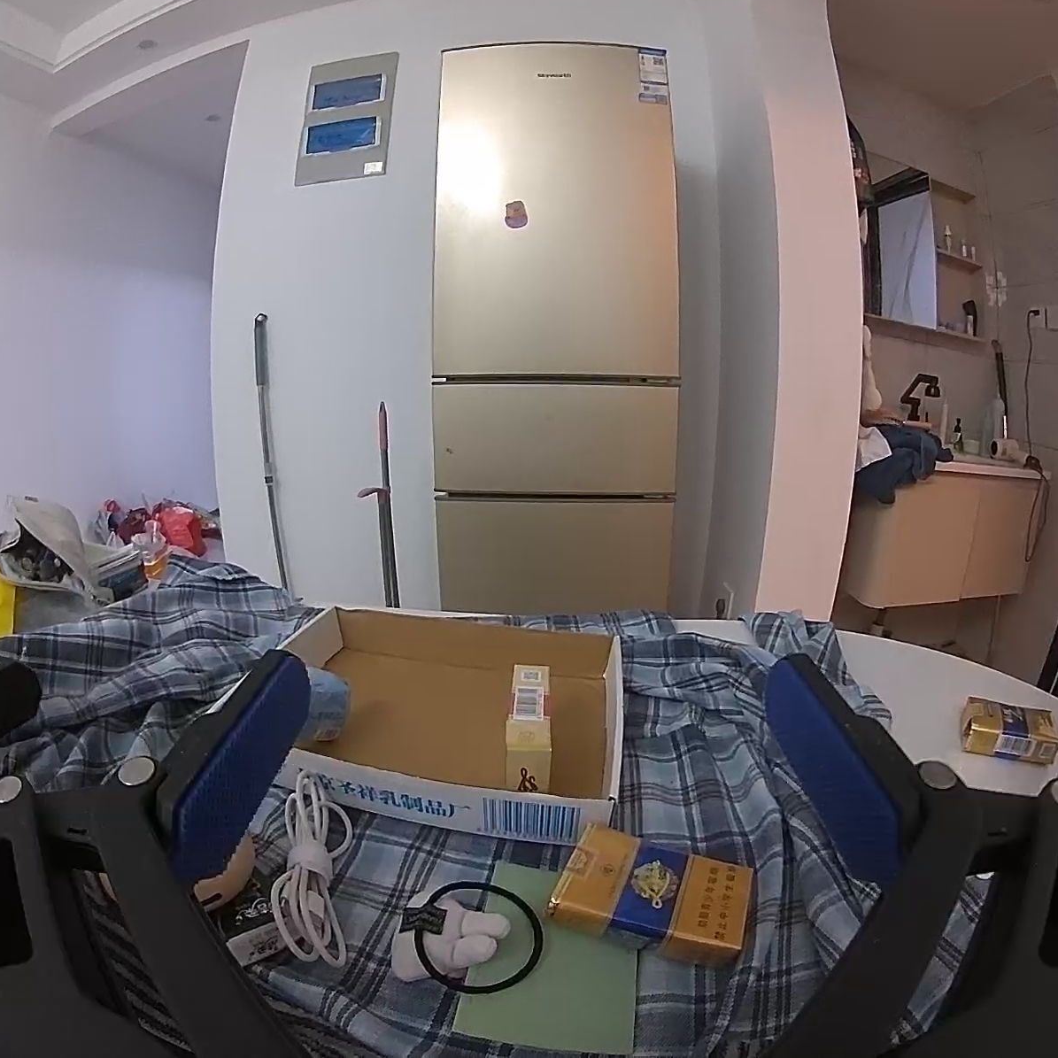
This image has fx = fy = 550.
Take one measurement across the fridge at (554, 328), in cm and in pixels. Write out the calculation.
Physical size ~ 51.3 cm
Opposite edges: (434, 328), (677, 328)
Size in the image = 677 - 434 = 243 px
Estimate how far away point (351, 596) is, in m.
1.79
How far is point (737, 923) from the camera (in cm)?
16.7
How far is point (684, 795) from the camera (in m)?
0.28
